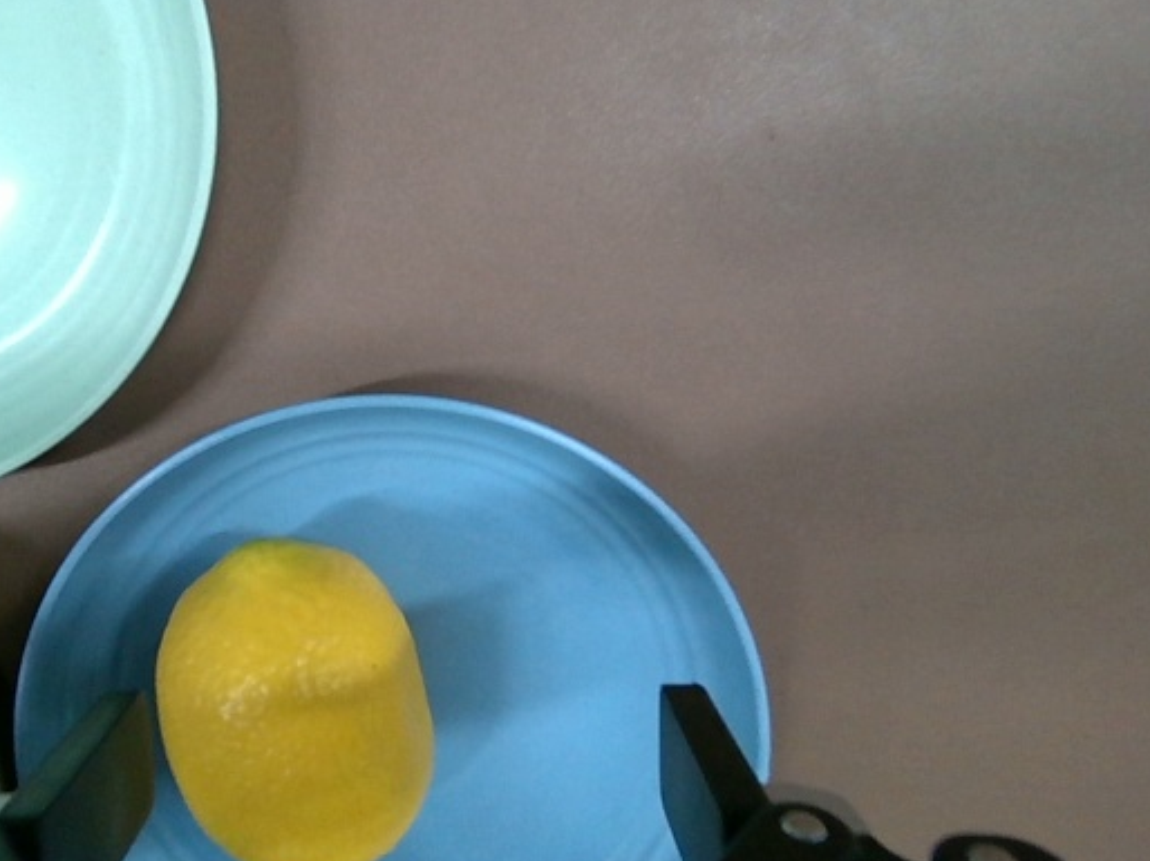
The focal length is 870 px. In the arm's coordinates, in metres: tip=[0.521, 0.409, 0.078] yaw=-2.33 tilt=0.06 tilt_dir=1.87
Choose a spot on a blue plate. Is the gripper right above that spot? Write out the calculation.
Blue plate: pixel (555, 591)
Going straight down, the gripper lands at: (428, 565)
Offset right in the image ≈ 0.034 m
Offset up in the image ≈ -0.007 m
Image right, in the arm's axes = (cos(yaw), sin(yaw)) = (cos(-2.33), sin(-2.33)) = (-0.688, -0.725)
Image up, in the arm's axes = (-sin(yaw), cos(yaw)) = (0.725, -0.688)
Move = offset right × image right + offset up × image up = 0.034 × (-0.688, -0.725) + (-0.007) × (0.725, -0.688) = (-0.028, -0.020) m
Goal = tip + move = (0.521, 0.409) + (-0.028, -0.020) = (0.493, 0.389) m
Length of the move = √((-0.028)² + (-0.020)²) = 0.034 m
Lined up (within 0.02 m)? 0.034 ≥ 0.02, so no
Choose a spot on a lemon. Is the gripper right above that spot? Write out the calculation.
Lemon: pixel (296, 727)
Going straight down, the gripper lands at: (428, 565)
Offset right in the image ≈ -0.025 m
Offset up in the image ≈ -0.014 m
Image right, in the arm's axes = (cos(yaw), sin(yaw)) = (cos(-2.33), sin(-2.33)) = (-0.688, -0.725)
Image up, in the arm's axes = (-sin(yaw), cos(yaw)) = (0.725, -0.688)
Move = offset right × image right + offset up × image up = -0.025 × (-0.688, -0.725) + (-0.014) × (0.725, -0.688) = (0.007, 0.028) m
Goal = tip + move = (0.521, 0.409) + (0.007, 0.028) = (0.528, 0.437) m
Length of the move = √(0.007² + 0.028²) = 0.029 m
Lined up (within 0.02 m)? 0.029 ≥ 0.02, so no
